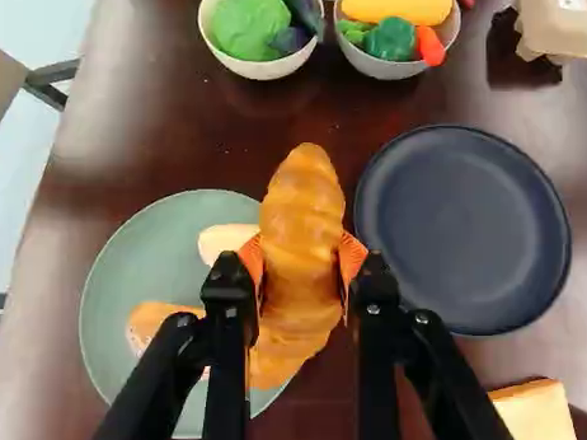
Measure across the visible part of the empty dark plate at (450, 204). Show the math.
True size ≈ 25.7 cm
Endpoints: (399, 136), (536, 317)
Apparent size = √((536 − 399)² + (317 − 136)²) = 227 px
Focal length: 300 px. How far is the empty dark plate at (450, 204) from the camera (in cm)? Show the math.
Distance = focal length × true size / apparent size = 300 × 25.7 / 227 = 34.0 cm
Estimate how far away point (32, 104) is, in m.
1.265
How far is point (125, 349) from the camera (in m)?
0.330
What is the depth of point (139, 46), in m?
0.463
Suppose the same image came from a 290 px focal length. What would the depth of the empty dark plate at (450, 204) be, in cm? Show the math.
Distance = focal length × true size / apparent size = 290 × 25.7 / 227 = 32.8 cm
